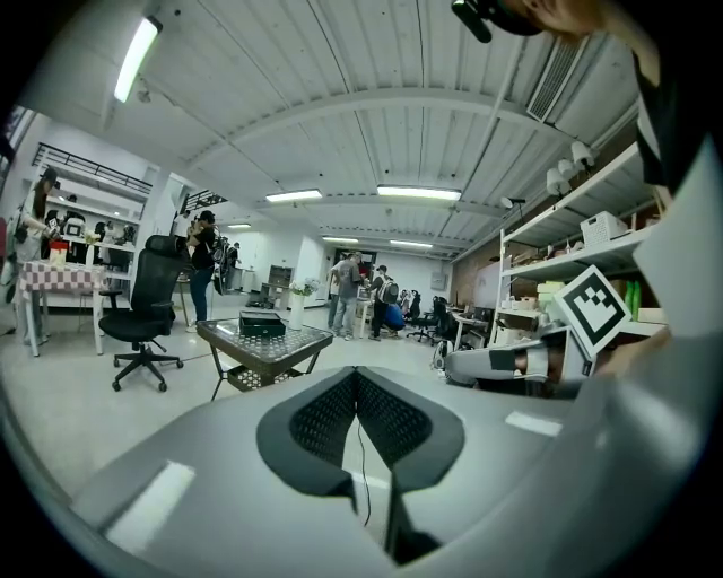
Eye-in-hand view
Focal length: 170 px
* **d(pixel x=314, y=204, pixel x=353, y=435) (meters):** 3.91
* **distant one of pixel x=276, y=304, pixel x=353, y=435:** pixel x=276, y=304
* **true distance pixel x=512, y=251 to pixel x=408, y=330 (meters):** 3.36
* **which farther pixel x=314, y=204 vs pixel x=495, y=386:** pixel x=314, y=204
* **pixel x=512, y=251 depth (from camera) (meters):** 1.96
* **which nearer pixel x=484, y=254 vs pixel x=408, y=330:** pixel x=484, y=254
